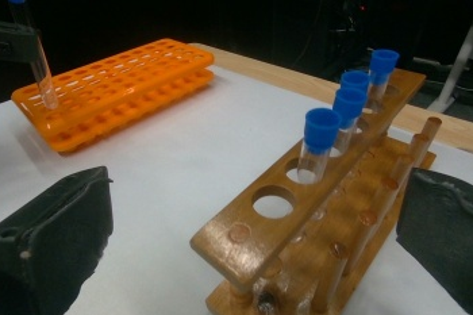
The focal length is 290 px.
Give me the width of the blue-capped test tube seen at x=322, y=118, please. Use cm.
1.3

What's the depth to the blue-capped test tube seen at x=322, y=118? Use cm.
14.2

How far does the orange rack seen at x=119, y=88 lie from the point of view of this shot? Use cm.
35.4

